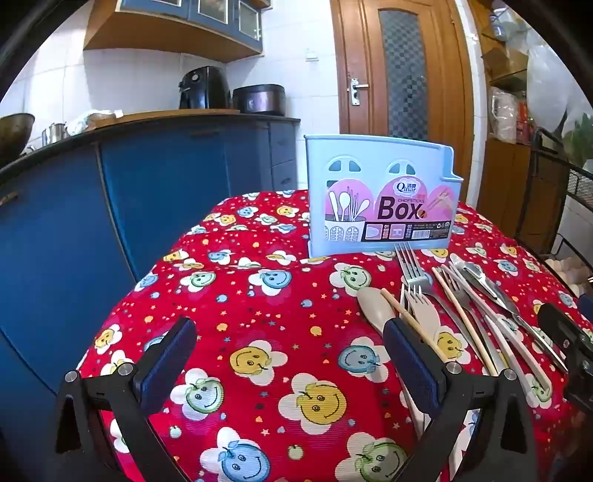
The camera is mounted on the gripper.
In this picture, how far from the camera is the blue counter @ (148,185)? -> Close to 0.471 m.
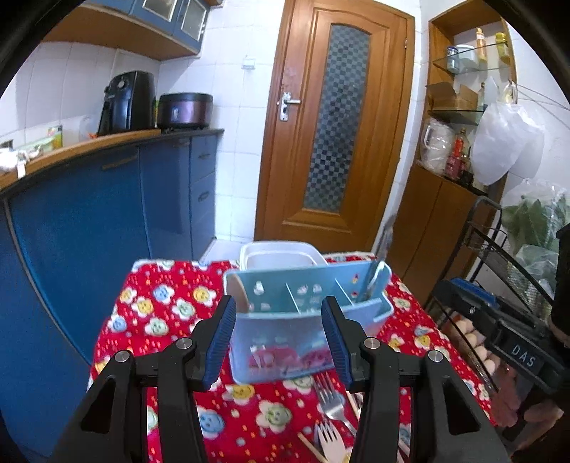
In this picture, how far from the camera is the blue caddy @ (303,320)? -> Close to 0.176 m.
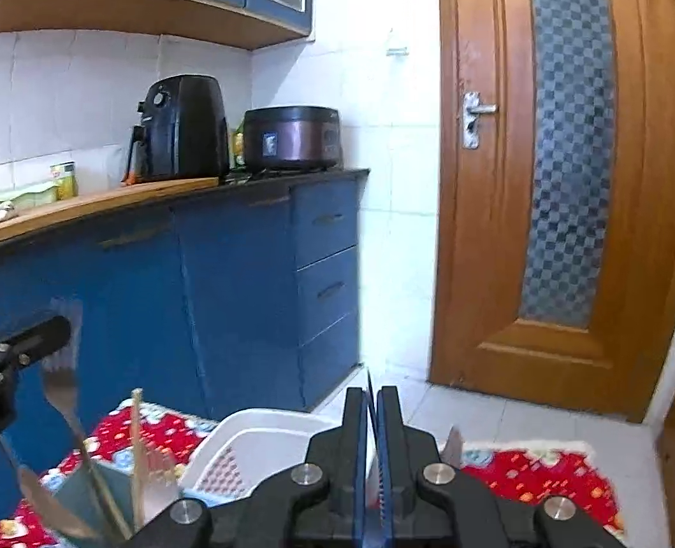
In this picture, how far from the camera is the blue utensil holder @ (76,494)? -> Close to 0.160 m.
